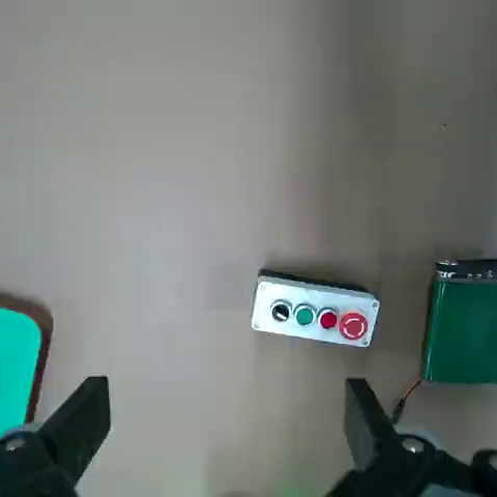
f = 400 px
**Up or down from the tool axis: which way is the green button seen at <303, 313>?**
Down.

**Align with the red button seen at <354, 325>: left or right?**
Right.

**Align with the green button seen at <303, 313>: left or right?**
Right.

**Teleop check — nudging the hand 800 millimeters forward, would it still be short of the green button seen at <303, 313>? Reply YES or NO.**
NO.

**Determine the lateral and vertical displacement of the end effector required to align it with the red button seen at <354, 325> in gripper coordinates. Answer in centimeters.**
14.1 centimeters to the right; 9.4 centimeters down.

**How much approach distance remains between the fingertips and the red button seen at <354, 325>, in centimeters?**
38.0 centimeters.

